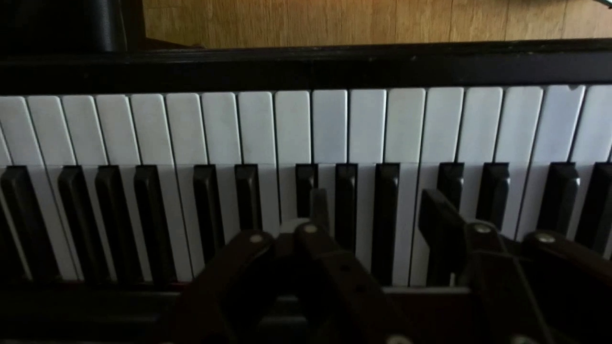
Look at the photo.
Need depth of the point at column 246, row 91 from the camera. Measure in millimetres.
Looks like 221 mm.
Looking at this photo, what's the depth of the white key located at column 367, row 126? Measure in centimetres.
22.3 cm from the camera.
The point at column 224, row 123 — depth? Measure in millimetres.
Depth: 227 mm.
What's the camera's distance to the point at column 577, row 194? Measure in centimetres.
Its depth is about 22.9 cm.
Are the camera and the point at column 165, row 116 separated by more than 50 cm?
nope
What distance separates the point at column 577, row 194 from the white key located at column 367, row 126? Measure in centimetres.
Just about 14.5 cm.
